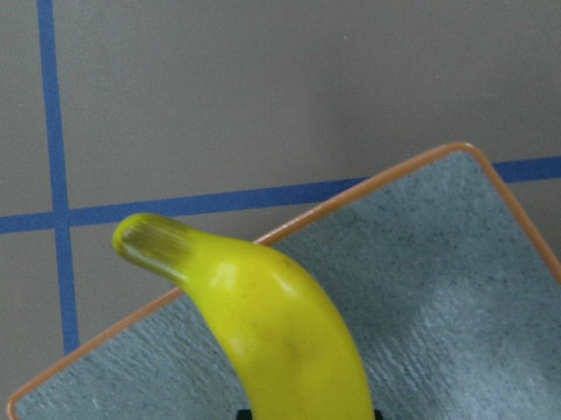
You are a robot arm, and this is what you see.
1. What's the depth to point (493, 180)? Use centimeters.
Approximately 13.1 cm.
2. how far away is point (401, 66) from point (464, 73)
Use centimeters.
I get 2.9 cm.
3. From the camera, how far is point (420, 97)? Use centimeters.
Around 19.6 cm.
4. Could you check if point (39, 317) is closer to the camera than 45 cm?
Yes
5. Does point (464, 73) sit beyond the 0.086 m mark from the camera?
Yes
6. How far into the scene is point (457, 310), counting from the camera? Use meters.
The camera is 0.146 m from point (457, 310).
